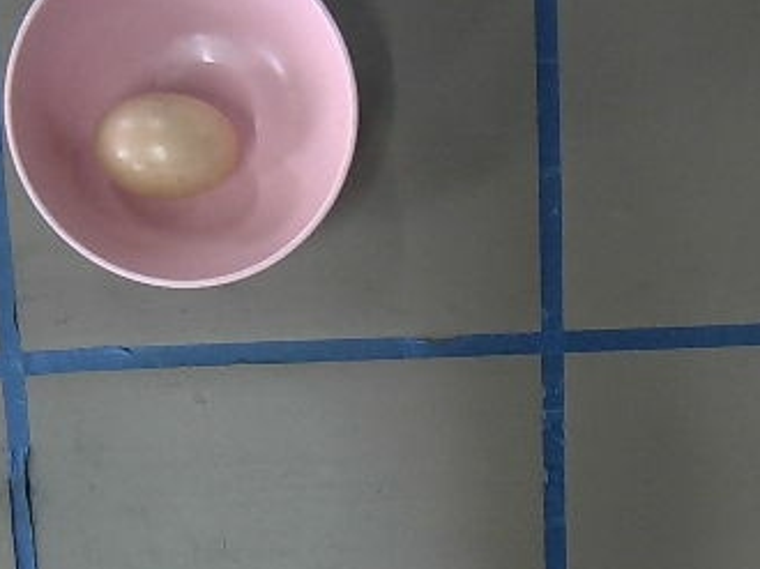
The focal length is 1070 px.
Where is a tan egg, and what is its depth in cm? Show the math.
Pixel: (164, 146)
Edges: (95, 145), (238, 145)
Apparent span = 238 - 95 = 143 px
True span: about 5.8 cm
Depth = focal length * true span / apparent span = 1070 * 5.8 / 143 = 43.4 cm
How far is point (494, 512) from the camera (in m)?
0.48
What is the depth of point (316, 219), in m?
0.41
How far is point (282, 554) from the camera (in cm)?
48.5
